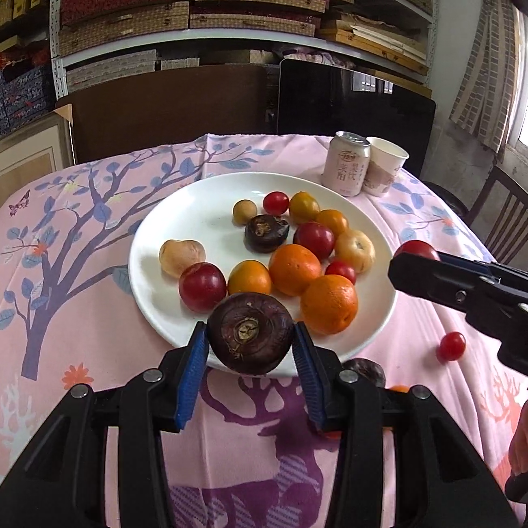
[request] Switching this landscape shot to portrait by rotating it 90 degrees to the right, is the dark purple-brown fruit located at (249, 327) above or below the paper cup located at (387, 156)?
[reply] Above.
[request] For a time-of-flight sensor at the lens, would the dark purple-brown fruit located at (249, 327) or the paper cup located at (387, 156) return its echo later? Answer the paper cup located at (387, 156) or the dark purple-brown fruit located at (249, 327).
[reply] The paper cup.
[request] Would the claim 'the red tomato located at (276, 202) sits to the left of the paper cup located at (387, 156) from the camera's view' be a mistake?
[reply] No.
[request] Treating the image as a 2D array with row 0 at the bottom, is the orange located at (328, 303) in a lower-numbered row than the red tomato located at (276, 202)?
[reply] Yes.
[request] Rejecting the object shown lower in the frame, which of the red tomato located at (276, 202) or the dark purple-brown fruit located at (249, 327) would be chosen?
[reply] The red tomato.
[request] Assuming the orange located at (328, 303) and the dark purple-brown fruit located at (249, 327) were identical in real size, which would cover more pixels, the orange located at (328, 303) or the dark purple-brown fruit located at (249, 327)?
[reply] The dark purple-brown fruit.
